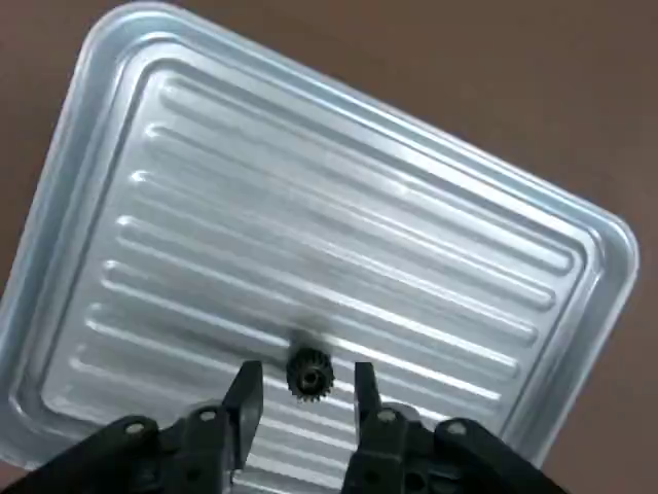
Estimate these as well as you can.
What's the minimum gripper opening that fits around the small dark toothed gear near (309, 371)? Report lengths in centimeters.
About 2.1 cm across.
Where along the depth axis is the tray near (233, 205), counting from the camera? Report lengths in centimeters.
Its depth is about 16.9 cm.
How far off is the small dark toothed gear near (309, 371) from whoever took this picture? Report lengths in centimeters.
Looks like 17.7 cm.
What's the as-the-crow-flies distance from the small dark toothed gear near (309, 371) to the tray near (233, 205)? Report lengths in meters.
I'd say 0.080 m.
